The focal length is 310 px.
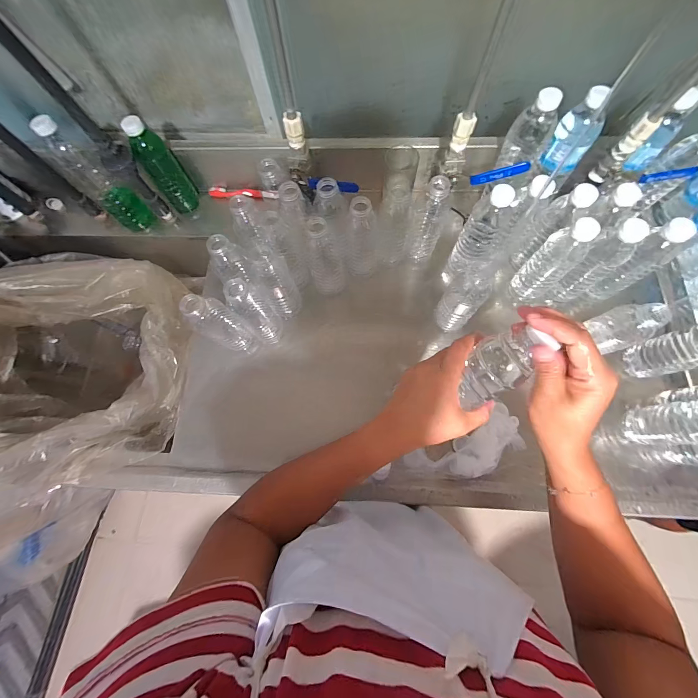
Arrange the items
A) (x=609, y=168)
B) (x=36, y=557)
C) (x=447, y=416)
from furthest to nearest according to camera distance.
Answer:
(x=36, y=557) → (x=609, y=168) → (x=447, y=416)

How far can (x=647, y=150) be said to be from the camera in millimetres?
487

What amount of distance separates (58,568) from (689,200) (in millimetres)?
2084

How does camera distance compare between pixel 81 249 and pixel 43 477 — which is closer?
pixel 43 477

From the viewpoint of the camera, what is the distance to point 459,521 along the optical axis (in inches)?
48.28

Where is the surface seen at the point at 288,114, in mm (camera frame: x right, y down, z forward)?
(-86, -333, 438)

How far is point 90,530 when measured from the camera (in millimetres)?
1202

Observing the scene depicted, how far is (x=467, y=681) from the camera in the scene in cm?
18.9

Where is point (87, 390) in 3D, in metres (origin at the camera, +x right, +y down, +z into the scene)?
(-0.791, 0.125, 0.935)

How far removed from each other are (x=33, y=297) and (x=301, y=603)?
2.460 feet

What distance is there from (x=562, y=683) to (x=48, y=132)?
862 millimetres

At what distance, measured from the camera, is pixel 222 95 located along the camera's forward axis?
61.1 cm

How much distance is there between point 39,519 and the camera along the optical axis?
0.930 meters

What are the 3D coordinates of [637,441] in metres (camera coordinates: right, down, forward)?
(0.450, 0.145, 0.481)

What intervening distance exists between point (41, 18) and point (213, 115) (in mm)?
277

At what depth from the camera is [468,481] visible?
0.491 m

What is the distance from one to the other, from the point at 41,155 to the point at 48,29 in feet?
0.713

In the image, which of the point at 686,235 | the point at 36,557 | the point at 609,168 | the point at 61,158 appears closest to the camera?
the point at 686,235

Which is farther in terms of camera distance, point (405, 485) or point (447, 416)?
point (405, 485)

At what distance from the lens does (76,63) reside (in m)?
0.585

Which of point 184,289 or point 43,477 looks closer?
point 43,477

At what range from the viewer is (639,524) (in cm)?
117.7

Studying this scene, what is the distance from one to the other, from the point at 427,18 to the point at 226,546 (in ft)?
2.678
